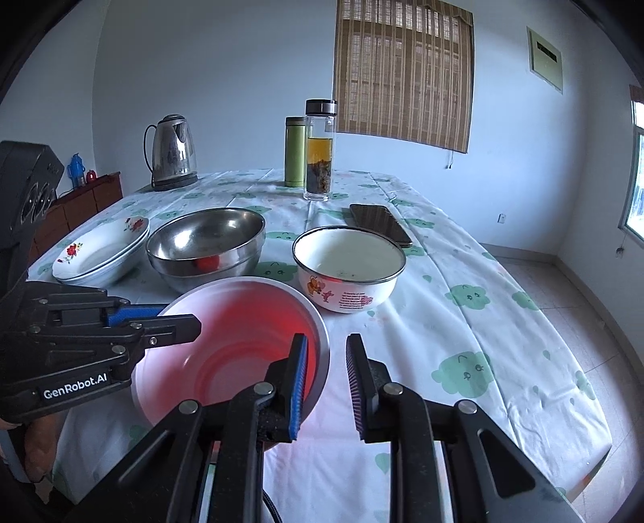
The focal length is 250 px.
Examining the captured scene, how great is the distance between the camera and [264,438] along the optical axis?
6.3 cm

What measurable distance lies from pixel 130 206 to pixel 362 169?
1.70m

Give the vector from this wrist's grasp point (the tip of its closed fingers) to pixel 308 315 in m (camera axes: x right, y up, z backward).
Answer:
(-0.010, 0.015, -0.007)

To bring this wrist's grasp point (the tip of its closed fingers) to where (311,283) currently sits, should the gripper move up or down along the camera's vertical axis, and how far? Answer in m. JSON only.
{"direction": "up", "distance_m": 0.031}

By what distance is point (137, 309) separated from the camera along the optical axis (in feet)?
0.40

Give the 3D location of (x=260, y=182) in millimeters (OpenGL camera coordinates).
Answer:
(-178, 262, -635)

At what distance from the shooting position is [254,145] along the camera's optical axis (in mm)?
1693

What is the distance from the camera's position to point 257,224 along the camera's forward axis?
9.96 inches

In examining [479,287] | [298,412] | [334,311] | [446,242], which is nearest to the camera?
[298,412]

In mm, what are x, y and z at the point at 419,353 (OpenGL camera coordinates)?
(78, -63, -187)

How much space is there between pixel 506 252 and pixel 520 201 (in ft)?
1.89

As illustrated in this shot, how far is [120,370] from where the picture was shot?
0.07 m

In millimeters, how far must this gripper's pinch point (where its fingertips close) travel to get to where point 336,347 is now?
66

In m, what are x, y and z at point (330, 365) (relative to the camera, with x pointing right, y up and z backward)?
(0.005, -0.066, -0.177)

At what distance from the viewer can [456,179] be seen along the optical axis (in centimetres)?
180.1

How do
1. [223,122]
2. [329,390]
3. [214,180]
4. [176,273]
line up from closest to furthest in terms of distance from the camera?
[329,390] < [176,273] < [214,180] < [223,122]

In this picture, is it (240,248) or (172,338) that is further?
(240,248)

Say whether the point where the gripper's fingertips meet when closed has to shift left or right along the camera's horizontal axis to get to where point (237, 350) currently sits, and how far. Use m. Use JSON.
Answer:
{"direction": "left", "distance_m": 0.063}

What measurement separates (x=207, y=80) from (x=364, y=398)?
2258 millimetres

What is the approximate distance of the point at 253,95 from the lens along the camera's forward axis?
1.46 metres

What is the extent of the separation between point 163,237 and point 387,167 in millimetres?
1908

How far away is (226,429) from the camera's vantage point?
0.06 meters

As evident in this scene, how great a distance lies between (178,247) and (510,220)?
107.17 inches

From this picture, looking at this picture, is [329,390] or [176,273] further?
[176,273]

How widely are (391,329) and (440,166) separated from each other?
6.689ft

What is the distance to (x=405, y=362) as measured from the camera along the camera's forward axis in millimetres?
179

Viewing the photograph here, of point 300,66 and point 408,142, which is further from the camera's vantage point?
point 408,142
